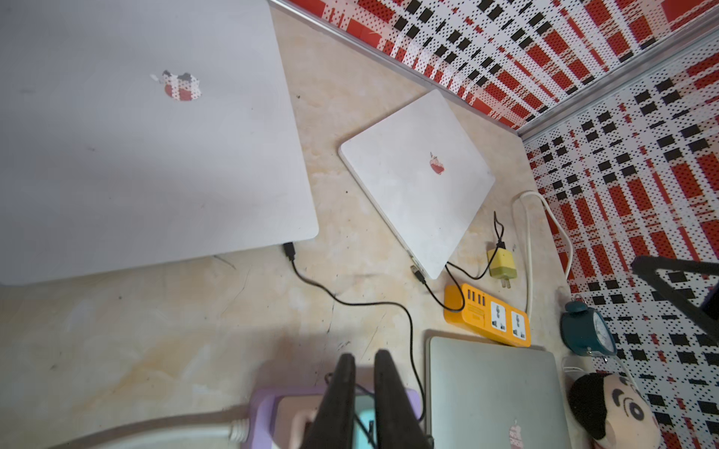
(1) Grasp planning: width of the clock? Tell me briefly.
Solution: Just about 8.4 cm.
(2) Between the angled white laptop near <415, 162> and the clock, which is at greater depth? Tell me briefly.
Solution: The clock is the more distant one.
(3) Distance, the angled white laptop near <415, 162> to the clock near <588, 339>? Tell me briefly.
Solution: It comes to 45.0 cm.
